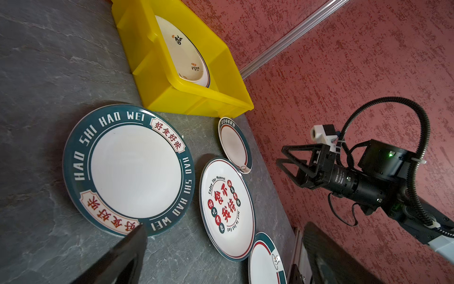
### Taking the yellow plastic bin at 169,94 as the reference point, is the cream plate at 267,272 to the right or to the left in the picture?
right

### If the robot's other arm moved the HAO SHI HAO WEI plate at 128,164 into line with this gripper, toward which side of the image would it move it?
right

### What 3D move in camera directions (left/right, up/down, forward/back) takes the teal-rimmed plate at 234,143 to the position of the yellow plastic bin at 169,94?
left by 123 millimetres, up by 82 millimetres, back by 258 millimetres

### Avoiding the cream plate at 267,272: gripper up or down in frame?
up

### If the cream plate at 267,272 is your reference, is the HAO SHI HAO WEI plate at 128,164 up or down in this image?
up

